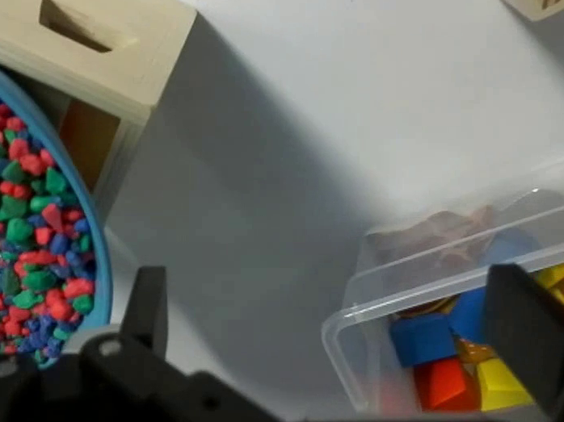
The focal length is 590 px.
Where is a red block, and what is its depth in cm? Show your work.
Position in the image: (446, 386)
Edges: (417, 391), (476, 381)
Size in pixels = sqrt((476 - 417)^2 + (391 - 381)^2) = 60 px
Real size: about 4.0 cm
Distance = focal length * real size / size in pixels = 590 * 4.0 / 60 = 39.3 cm
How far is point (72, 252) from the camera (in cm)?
20.4
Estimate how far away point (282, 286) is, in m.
0.43
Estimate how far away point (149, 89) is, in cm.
21.9
